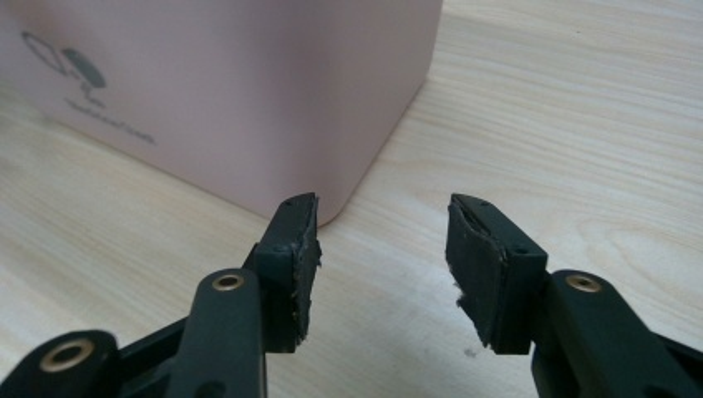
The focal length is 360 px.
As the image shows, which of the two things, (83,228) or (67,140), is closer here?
(83,228)

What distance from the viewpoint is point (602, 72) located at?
0.229m

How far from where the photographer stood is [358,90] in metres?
0.127

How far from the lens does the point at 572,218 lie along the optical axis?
0.543ft

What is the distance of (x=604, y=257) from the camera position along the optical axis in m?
0.153

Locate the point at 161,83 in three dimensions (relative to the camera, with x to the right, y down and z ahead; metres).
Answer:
(-0.064, -0.039, 0.121)

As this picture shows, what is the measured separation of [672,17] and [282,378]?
1.168ft

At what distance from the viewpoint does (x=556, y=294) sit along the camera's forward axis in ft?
0.216

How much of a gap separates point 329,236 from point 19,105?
0.716 feet

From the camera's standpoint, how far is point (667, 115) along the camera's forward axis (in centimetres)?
20.4

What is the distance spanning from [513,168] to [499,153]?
11 millimetres

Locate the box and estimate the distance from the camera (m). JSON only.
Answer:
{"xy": [231, 92], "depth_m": 0.088}

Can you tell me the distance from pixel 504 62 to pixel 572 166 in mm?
93

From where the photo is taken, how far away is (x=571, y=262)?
0.152m

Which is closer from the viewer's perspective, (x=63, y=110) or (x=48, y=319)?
(x=48, y=319)

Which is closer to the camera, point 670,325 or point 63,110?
point 670,325

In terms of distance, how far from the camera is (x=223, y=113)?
0.117 m

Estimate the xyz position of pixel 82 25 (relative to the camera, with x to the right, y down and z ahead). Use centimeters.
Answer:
(-8.8, -5.7, 11.7)
